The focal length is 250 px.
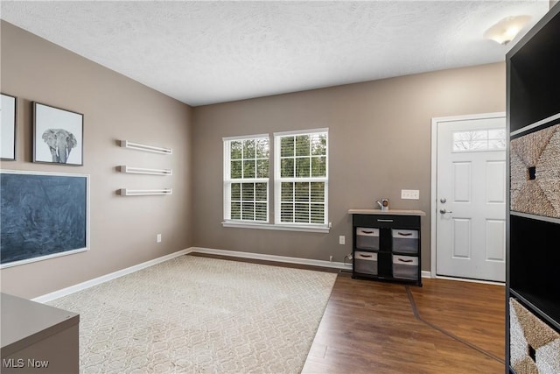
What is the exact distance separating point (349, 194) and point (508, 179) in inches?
96.2

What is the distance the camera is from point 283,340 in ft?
6.44

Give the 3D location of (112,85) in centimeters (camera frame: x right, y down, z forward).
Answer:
(-219, -133, 329)

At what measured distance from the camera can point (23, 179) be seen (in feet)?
7.95

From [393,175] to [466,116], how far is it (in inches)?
44.0

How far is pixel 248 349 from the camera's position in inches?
73.2

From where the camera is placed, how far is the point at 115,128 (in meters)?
3.33

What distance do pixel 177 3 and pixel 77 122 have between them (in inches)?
72.5

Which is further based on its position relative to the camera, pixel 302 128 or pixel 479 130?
pixel 302 128

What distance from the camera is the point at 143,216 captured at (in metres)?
3.74

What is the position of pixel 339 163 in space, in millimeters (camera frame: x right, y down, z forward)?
(884, -354, 3762)

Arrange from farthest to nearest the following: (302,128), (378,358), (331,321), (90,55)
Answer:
(302,128) → (90,55) → (331,321) → (378,358)

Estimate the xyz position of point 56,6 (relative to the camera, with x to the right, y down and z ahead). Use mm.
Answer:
(-1898, -1530, 2133)

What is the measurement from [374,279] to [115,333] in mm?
2844

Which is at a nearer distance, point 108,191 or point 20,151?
point 20,151

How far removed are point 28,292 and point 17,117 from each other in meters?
1.69

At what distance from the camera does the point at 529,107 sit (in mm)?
1214

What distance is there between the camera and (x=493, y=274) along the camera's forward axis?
3094mm

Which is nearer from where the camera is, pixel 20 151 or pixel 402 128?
pixel 20 151

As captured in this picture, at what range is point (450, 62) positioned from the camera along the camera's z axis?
3.08m

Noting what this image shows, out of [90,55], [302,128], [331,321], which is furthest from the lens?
[302,128]

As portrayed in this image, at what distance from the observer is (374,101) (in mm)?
3562

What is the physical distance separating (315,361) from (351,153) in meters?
2.71
